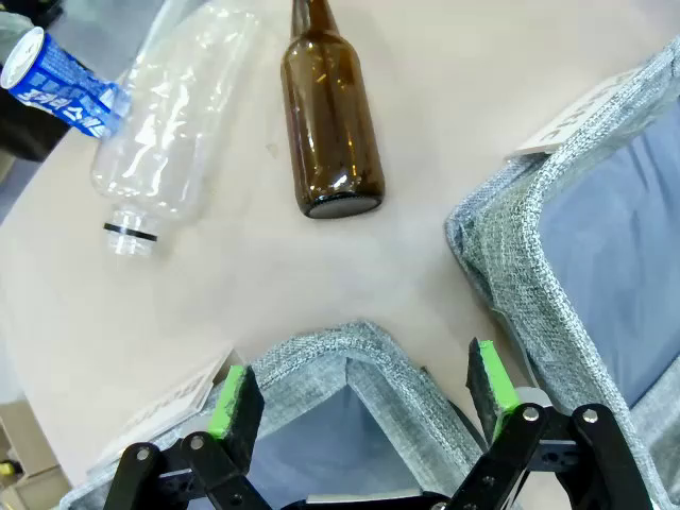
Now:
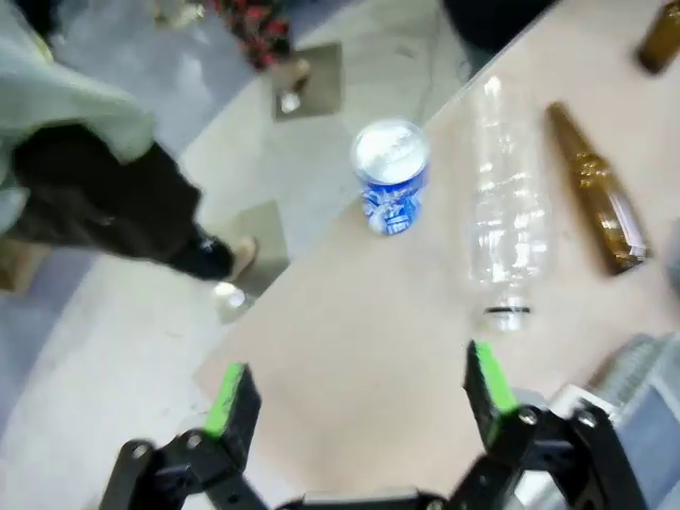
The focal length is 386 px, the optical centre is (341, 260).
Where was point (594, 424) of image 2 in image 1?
on the gripper
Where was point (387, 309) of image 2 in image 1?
[82, 214]
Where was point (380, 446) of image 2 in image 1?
[60, 352]
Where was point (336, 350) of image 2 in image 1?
[46, 248]
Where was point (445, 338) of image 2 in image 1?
[115, 254]
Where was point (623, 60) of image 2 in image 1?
out of view
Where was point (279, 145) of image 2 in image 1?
hidden
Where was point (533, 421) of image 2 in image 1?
on the gripper
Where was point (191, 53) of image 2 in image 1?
out of view
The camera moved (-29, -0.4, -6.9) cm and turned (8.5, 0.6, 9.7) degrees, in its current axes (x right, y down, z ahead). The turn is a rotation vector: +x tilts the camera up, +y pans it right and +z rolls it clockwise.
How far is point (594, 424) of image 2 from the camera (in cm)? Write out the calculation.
In image 1: it moves with the camera, so can't triangulate
Estimated depth ~ 8.0 cm
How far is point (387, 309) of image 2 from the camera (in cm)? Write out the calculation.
In image 1: (82, 214)
Lens distortion: too large to triangulate
Estimated depth ~ 37.0 cm
